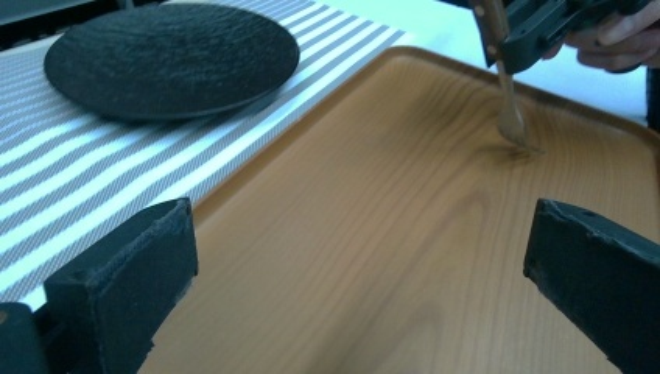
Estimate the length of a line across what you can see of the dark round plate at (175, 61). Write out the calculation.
Physical size: about 20.0 cm
Opposite edges: (46, 70), (297, 54)
Size in the image = sqrt((297 - 46)^2 + (70 - 54)^2) = 252 px
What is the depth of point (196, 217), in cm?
19.8
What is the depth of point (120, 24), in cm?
33.1
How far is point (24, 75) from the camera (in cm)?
28.5
